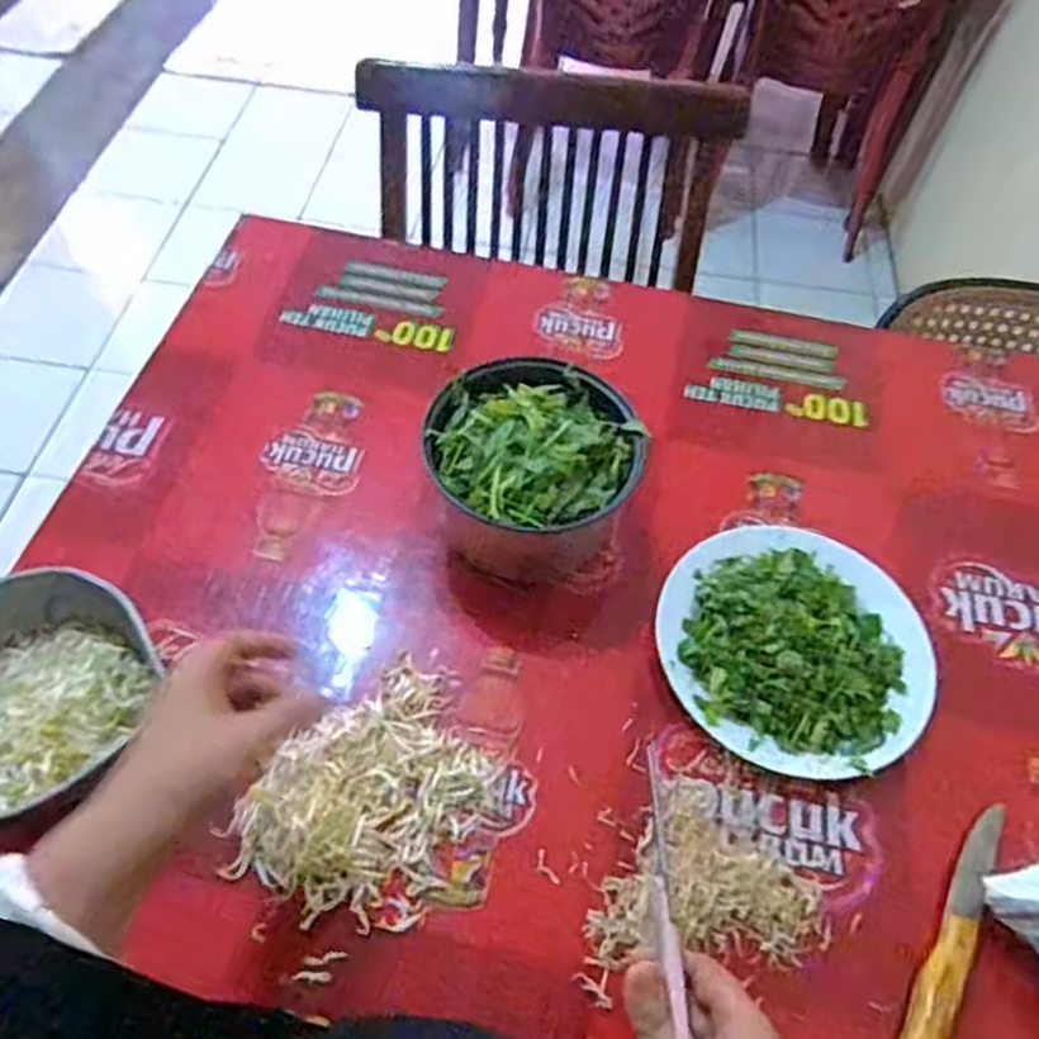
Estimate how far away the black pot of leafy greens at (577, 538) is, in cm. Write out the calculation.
Endpoints: (420, 446), (650, 446)
Real size ≈ 19.7 cm
Size in the image = 650 - 420 = 230 px
Focal length ≈ 830 px
Distance = focal length × real size / size in the image = 830 × 19.7 / 230 = 71.1 cm
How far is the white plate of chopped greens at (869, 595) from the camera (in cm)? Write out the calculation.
Endpoints: (655, 648), (934, 648)
Real size ≈ 22.5 cm
Size in the image = 934 - 655 = 279 px
Distance = focal length × real size / size in the image = 830 × 22.5 / 279 = 66.9 cm
